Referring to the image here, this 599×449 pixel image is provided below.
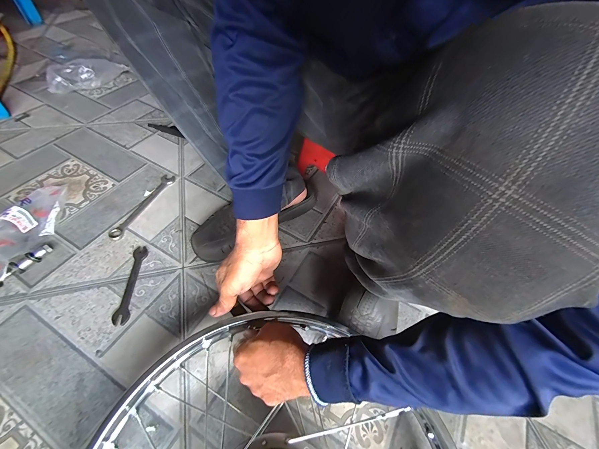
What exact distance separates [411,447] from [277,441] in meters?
0.205

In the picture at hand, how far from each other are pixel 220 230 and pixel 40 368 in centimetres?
33.1

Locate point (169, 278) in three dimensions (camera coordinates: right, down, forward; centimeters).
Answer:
(-24.2, 10.0, 49.1)

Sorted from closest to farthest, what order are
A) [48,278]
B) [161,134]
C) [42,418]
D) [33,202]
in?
[42,418] → [48,278] → [33,202] → [161,134]

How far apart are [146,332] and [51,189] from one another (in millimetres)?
379

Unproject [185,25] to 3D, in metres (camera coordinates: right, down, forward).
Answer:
(-0.129, -0.226, 0.300)

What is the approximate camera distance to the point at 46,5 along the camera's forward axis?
1.172m

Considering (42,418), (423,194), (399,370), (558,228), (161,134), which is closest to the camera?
(558,228)

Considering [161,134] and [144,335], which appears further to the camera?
[161,134]

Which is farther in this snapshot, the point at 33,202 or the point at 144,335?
the point at 33,202

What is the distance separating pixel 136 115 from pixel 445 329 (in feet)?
2.965

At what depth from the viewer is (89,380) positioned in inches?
15.40

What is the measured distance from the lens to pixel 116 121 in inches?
29.45

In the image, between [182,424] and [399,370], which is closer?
[399,370]

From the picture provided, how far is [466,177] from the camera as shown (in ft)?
0.310

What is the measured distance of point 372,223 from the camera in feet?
0.517

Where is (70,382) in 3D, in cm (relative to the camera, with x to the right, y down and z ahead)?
(-33.6, 23.2, 38.8)

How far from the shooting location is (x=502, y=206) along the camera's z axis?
90 mm

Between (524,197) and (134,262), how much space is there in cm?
57.7

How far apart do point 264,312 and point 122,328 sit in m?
0.245

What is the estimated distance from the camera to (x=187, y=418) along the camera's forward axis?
0.374 metres

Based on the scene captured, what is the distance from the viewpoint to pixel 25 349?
40.8cm

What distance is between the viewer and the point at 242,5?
0.770ft
